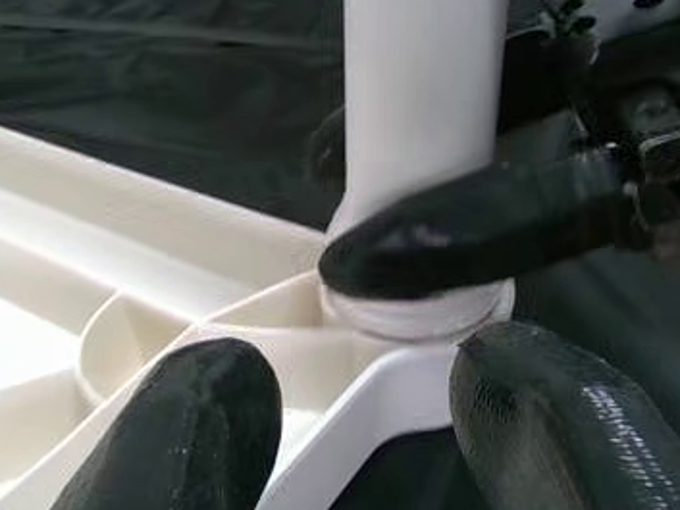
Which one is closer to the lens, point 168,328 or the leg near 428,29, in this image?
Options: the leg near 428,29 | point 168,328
the leg near 428,29
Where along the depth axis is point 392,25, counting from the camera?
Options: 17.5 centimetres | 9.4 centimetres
17.5 centimetres
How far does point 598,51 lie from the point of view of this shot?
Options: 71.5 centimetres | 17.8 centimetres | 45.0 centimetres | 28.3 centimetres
17.8 centimetres
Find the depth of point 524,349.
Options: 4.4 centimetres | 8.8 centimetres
8.8 centimetres
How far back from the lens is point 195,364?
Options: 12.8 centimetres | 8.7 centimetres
8.7 centimetres
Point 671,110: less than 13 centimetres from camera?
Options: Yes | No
No
